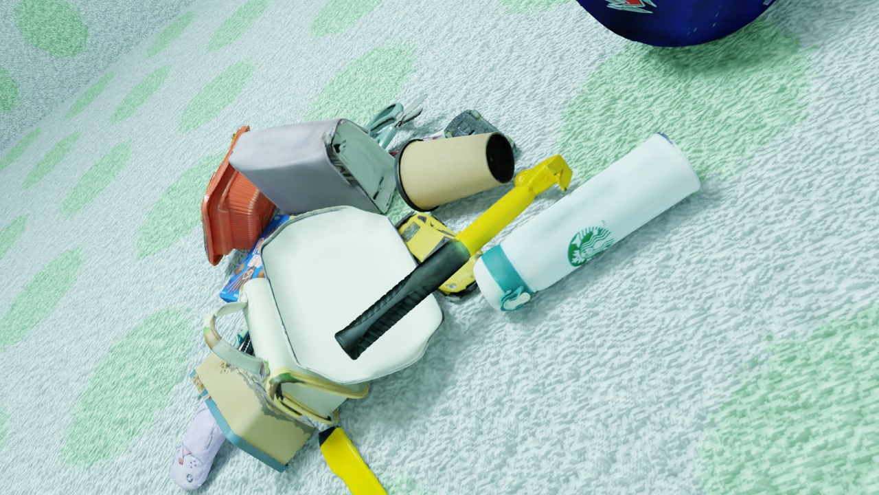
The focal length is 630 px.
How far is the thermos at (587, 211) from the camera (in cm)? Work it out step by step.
Opposite edges: (480, 291), (685, 156)
Physical size across the line of sight ~ 23.8 cm
Size in pixels = sqrt((685 - 480)**2 + (291 - 156)**2) = 245 px
Distance = focal length * physical size / size in pixels = 630 * 23.8 / 245 = 61.2 cm
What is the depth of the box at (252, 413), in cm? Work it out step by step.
Opposite edges: (195, 369), (295, 453)
Physical size across the line of sight ~ 14.6 cm
Size in pixels = sqrt((295 - 195)**2 + (453 - 369)**2) = 131 px
Distance = focal length * physical size / size in pixels = 630 * 14.6 / 131 = 70.2 cm
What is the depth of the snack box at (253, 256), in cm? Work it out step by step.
Opposite edges: (290, 215), (226, 302)
Physical size across the line of sight ~ 16.1 cm
Size in pixels = sqrt((290 - 226)**2 + (302 - 215)**2) = 108 px
Distance = focal length * physical size / size in pixels = 630 * 16.1 / 108 = 93.9 cm
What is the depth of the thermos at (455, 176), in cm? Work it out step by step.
Opposite edges: (396, 177), (514, 167)
Physical size across the line of sight ~ 14.3 cm
Size in pixels = sqrt((514 - 396)**2 + (177 - 167)**2) = 118 px
Distance = focal length * physical size / size in pixels = 630 * 14.3 / 118 = 76.3 cm
